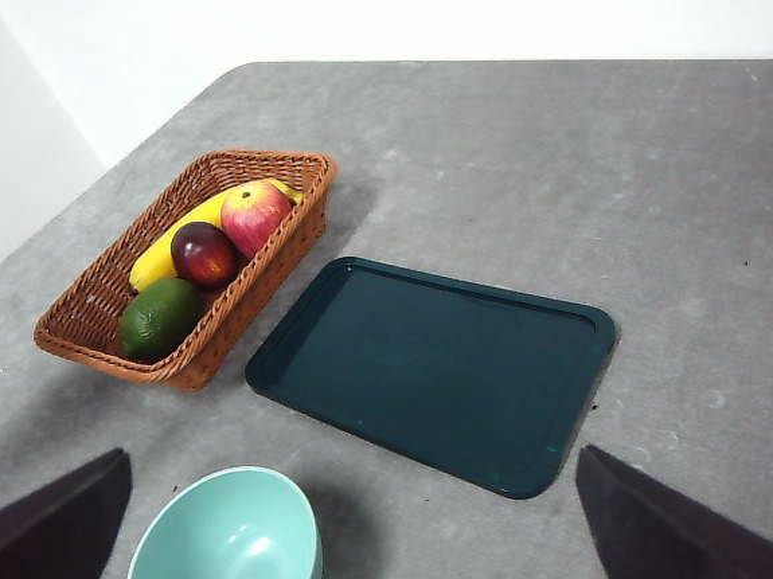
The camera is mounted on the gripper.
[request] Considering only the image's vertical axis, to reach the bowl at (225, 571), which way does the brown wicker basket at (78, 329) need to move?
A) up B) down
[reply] B
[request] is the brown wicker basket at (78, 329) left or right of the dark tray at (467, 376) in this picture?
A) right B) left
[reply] B
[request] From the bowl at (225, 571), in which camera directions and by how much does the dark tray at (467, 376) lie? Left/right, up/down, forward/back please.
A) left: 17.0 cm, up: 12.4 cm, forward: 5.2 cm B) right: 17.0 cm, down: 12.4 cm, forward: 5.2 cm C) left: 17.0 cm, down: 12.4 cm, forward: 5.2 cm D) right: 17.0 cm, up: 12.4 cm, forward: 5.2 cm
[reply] D
